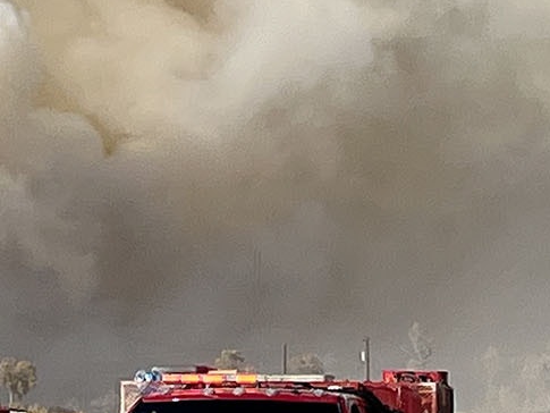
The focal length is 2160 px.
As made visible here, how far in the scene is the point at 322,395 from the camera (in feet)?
52.7

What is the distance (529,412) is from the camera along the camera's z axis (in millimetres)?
60721

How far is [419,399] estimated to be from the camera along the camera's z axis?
19084 millimetres

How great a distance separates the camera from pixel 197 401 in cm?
1629

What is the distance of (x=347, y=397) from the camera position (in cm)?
1619

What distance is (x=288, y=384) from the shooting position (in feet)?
54.8
